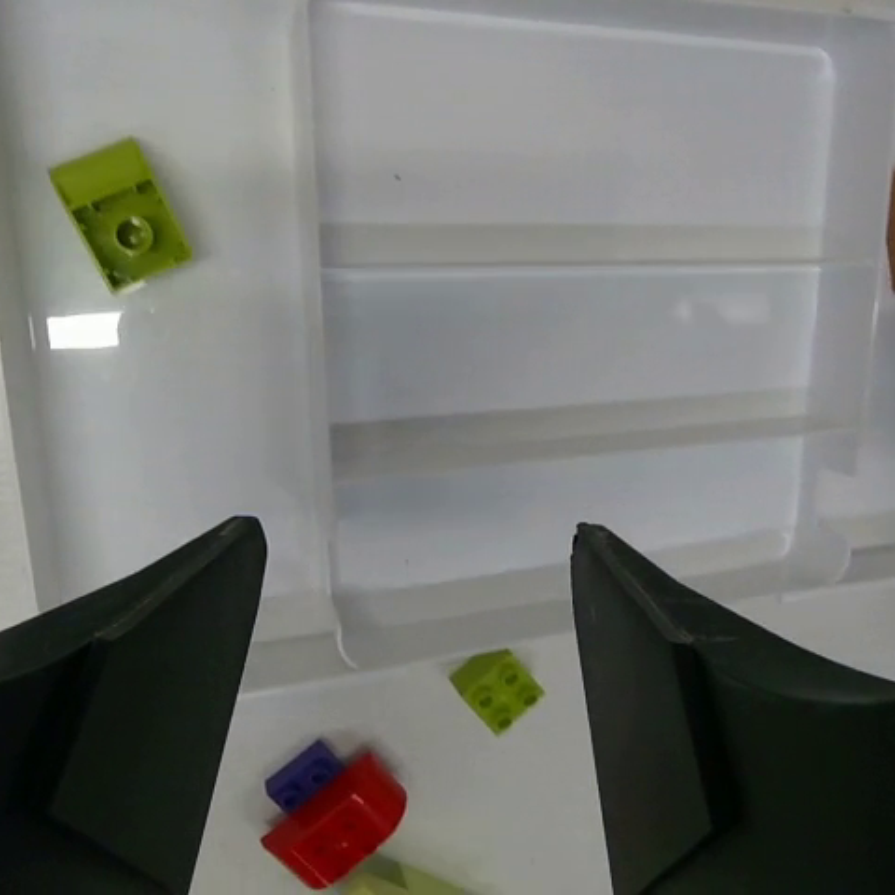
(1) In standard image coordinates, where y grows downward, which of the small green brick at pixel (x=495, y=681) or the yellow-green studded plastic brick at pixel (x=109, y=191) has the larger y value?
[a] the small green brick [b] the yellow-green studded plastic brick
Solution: a
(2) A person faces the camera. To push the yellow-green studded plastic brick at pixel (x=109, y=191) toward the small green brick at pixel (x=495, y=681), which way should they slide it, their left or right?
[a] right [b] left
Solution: b
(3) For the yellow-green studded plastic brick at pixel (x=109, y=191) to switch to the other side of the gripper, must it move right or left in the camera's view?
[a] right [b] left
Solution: a
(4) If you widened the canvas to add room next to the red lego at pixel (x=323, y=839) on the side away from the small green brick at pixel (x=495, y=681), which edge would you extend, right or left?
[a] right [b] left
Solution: b
